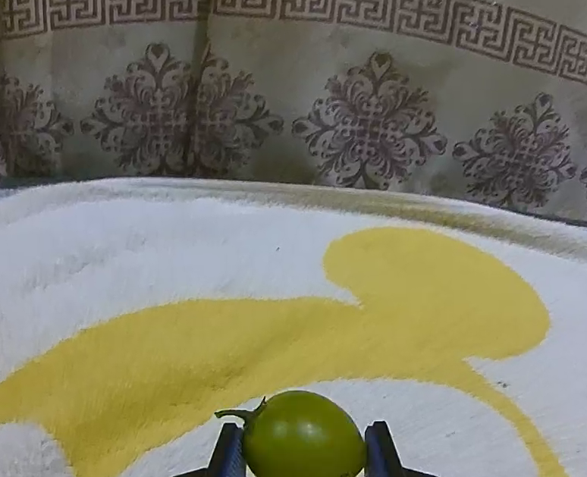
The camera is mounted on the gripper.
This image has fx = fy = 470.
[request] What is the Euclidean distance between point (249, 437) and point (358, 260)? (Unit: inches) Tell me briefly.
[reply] roughly 8.2 inches
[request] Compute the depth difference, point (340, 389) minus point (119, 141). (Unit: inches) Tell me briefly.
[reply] Looks like -8.1 inches.
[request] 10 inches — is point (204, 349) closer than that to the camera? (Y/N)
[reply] Y.
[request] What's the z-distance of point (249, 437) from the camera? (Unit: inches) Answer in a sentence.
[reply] The camera is 4.3 inches from point (249, 437).
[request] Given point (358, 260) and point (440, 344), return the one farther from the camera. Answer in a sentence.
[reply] Point (358, 260), it's more distant.
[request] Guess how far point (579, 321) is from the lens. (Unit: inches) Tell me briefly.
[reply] Roughly 10.8 inches.
